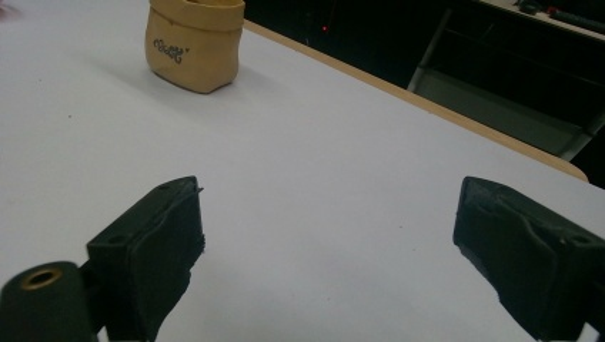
Question: How far does the point at (x=210, y=234) lie from the point of view of this shot?
a: 8.1 cm b: 17.2 cm
Answer: b: 17.2 cm

Question: Would the point at (x=527, y=317) be farther from the viewpoint than the point at (x=99, y=170)?
a: Yes b: No
Answer: b: No

Question: The point at (x=463, y=52) is how far from the camera?
a: 252.9 cm b: 145.5 cm
Answer: b: 145.5 cm

Question: how much farther is the point at (x=87, y=110) compared to the point at (x=239, y=289)
a: 8.0 cm b: 4.3 cm
Answer: a: 8.0 cm

